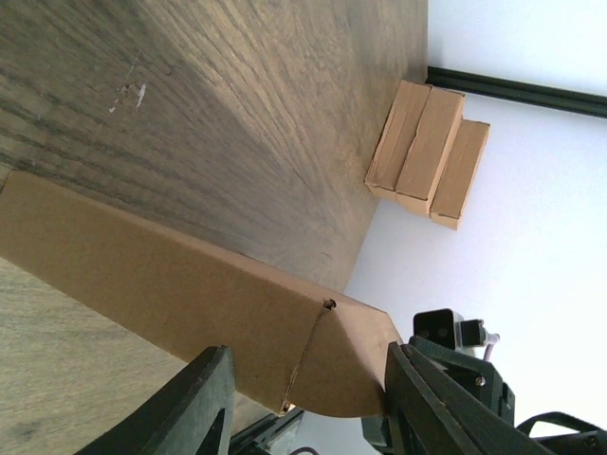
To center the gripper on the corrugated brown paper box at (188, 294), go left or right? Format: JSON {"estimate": "left"}
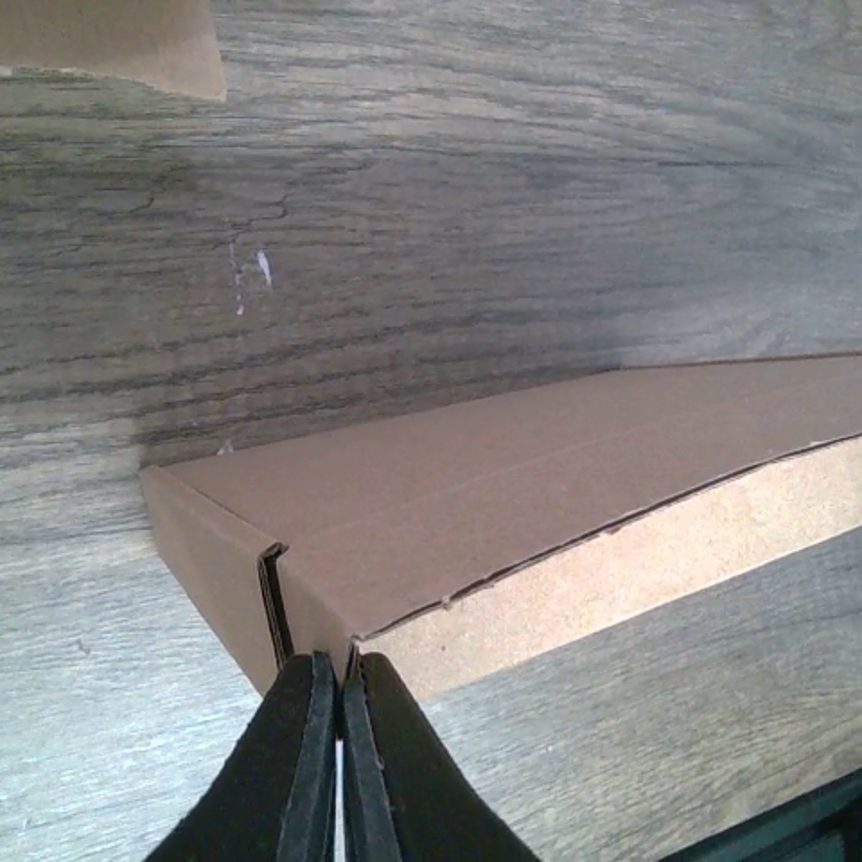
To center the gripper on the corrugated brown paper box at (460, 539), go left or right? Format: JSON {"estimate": "right"}
